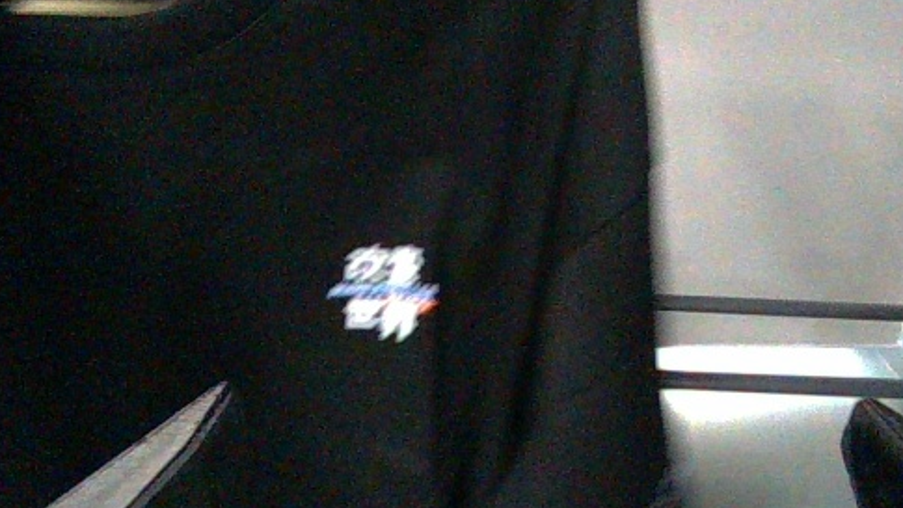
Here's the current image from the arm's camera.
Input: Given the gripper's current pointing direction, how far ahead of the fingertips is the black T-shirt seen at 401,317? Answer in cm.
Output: 18.0
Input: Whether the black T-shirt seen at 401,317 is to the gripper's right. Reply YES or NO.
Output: NO
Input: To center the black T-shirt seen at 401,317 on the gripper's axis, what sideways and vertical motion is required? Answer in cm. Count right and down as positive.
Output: (-3.8, 10.2)
